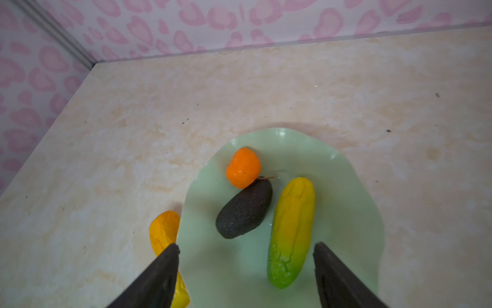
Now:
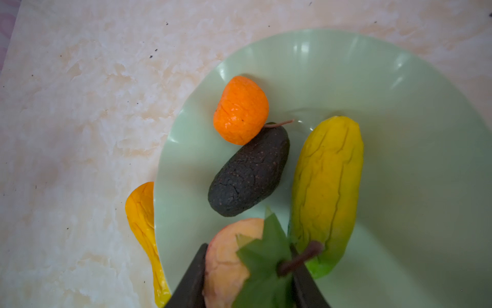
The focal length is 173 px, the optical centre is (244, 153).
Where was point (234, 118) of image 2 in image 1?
[239, 171]
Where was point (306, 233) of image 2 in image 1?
[278, 249]
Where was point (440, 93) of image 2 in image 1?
[347, 170]
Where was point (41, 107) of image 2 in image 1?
[86, 146]
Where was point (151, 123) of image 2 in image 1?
[176, 168]
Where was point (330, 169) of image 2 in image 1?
[294, 207]
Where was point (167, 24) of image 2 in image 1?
[197, 104]
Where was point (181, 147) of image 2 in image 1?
[202, 186]
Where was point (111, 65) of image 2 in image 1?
[152, 124]
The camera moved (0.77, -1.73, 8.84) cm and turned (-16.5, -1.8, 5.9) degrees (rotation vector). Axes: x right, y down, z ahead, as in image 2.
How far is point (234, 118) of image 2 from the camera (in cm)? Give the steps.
In image 1: (239, 171)
Lens distortion: small
Without the rotation = (239, 171) rotated by (16.5, 1.8, -5.9) degrees = (244, 121)
Parallax in x = 244 − 234 = 10 px
Pixels from centre = 244 − 244 = 0 px
Depth = (focal length × move right − pixels from centre × move ahead) / parallax = (173 × 0.77 − 0 × 8.84) / 10 = (133.21 − 0) / 10 = 133.21 / 10 = 13.3 cm
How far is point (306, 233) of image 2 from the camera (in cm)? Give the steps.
In image 1: (278, 249)
Lens distortion: small, but non-square pixels can throw off triangulation
Estimated depth ≈ 12.3 cm
